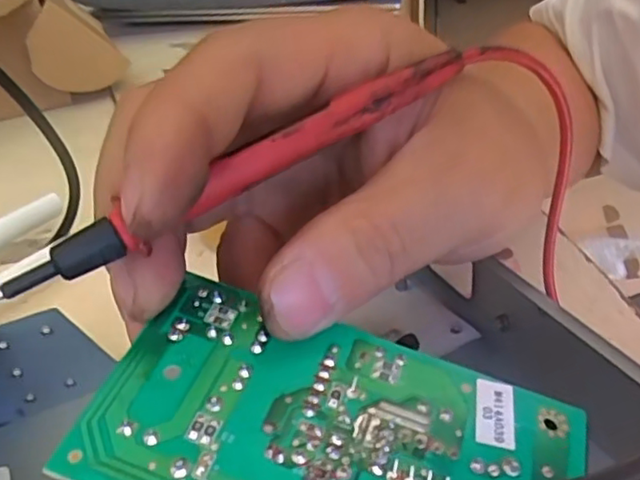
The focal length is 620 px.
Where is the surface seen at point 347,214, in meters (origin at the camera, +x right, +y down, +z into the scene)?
(0.006, -0.005, 0.134)

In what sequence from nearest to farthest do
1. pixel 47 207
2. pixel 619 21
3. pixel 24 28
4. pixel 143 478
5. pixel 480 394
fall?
pixel 143 478 < pixel 480 394 < pixel 619 21 < pixel 47 207 < pixel 24 28

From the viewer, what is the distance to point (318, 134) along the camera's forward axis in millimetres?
135

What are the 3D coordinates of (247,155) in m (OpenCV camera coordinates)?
(-0.015, -0.018, 0.130)

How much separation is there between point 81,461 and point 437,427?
0.067 metres

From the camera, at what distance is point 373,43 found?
0.146m

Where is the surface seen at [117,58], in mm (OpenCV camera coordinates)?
(-165, -148, 511)

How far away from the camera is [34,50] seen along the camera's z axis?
1.522ft

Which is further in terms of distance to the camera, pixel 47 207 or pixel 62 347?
pixel 47 207

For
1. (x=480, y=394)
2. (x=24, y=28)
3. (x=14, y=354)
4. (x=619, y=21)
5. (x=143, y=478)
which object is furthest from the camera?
(x=24, y=28)

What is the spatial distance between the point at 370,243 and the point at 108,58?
440 millimetres

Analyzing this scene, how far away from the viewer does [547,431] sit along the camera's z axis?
12.7cm

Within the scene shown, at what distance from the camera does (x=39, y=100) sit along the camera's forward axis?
489 millimetres

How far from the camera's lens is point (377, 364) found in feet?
0.438

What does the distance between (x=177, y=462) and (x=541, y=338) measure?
0.489ft

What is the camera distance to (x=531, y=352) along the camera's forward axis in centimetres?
21.9

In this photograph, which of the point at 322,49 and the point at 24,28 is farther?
the point at 24,28

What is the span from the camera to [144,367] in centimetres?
12.7

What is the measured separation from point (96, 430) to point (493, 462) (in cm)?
7.6

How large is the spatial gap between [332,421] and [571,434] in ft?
0.164

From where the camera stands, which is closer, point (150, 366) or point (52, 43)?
point (150, 366)

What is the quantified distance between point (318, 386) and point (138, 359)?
0.037 meters

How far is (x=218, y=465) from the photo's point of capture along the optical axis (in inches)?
4.50
